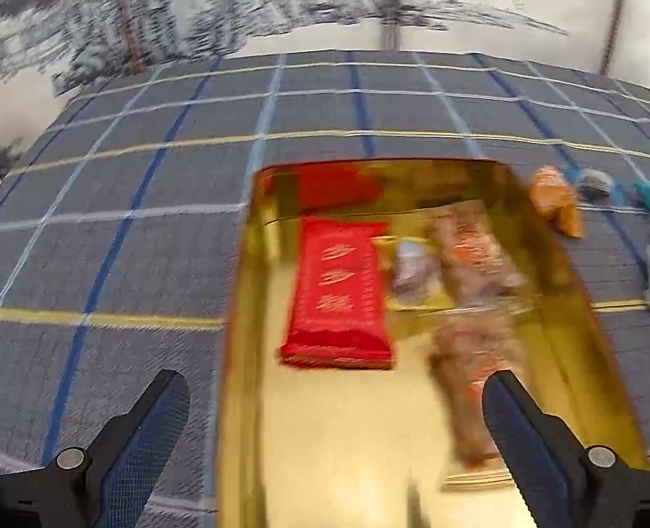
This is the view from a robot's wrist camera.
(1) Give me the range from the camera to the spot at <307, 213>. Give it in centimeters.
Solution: It's roughly 28.1 centimeters from the lens.
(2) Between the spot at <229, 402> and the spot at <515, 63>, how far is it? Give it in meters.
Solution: Approximately 0.667 meters.
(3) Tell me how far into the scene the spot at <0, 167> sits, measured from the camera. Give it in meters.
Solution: 0.738 meters from the camera.
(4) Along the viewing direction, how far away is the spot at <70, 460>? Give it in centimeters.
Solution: It's 6.5 centimeters away.
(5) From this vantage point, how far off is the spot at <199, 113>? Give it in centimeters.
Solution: Close to 43.2 centimeters.
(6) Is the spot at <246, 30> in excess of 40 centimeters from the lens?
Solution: yep
